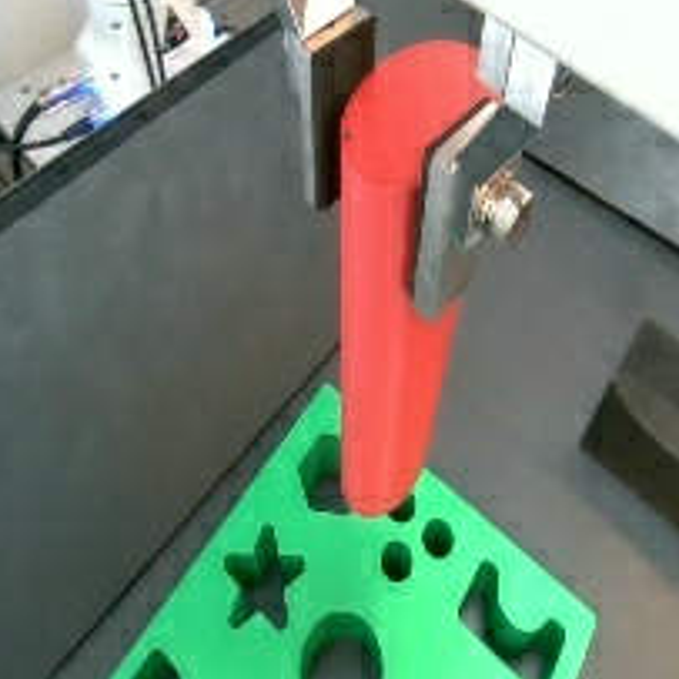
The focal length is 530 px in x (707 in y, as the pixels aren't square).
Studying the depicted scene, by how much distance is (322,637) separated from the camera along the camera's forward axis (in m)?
0.359

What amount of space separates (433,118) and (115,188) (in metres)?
0.323

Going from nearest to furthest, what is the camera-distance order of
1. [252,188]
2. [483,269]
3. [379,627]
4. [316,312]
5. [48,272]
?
[379,627] → [48,272] → [252,188] → [316,312] → [483,269]

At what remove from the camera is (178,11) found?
55.4 cm

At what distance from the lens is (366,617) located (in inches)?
13.35

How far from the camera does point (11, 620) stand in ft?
1.185

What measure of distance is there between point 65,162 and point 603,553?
18.16 inches

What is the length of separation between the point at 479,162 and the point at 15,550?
383 mm

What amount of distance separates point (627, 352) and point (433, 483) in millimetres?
225

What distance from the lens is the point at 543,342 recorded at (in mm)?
498

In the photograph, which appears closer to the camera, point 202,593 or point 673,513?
point 202,593

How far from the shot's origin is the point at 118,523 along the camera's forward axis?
0.397 meters

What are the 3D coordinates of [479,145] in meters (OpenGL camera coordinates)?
(0.030, 0.031, -0.109)

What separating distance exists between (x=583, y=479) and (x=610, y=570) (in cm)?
5.8

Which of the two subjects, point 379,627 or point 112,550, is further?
point 112,550

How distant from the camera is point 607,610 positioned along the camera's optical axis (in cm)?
38.2

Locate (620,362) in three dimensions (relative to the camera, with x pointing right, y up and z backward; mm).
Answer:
(264, -17, -484)

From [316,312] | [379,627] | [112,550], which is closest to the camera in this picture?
[379,627]

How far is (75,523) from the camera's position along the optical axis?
38.1 centimetres

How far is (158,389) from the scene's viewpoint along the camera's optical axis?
41.1 cm

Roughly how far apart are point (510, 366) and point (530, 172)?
0.220m

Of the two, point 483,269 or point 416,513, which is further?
point 483,269

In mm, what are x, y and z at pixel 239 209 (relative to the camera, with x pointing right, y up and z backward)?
(-84, 83, -444)
